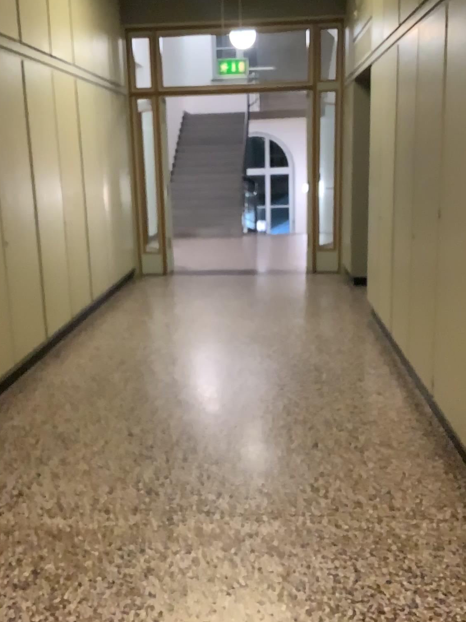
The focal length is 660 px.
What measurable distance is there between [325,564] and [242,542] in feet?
1.09

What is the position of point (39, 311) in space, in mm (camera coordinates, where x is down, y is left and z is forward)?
(1, 1411, 4799)

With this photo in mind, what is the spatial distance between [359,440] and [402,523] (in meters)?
0.77

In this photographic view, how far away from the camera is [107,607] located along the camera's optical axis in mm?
2252

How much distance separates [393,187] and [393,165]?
149 mm

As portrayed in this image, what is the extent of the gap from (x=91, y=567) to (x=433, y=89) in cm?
276

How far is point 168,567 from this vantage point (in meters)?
2.45

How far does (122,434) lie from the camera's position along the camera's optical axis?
3595 millimetres

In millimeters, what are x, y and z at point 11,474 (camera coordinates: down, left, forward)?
(777, 1054, 3163)

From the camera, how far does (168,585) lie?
2354 mm

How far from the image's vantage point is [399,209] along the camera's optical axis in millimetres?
4349

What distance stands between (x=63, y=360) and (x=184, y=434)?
164 cm

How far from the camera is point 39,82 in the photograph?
4.76 metres

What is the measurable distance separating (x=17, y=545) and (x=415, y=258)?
103 inches

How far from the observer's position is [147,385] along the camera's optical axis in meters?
4.35

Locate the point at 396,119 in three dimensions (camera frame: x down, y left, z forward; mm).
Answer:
(-1286, -1103, 4445)

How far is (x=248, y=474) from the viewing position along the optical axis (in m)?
3.12

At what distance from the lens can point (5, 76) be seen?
4188 mm
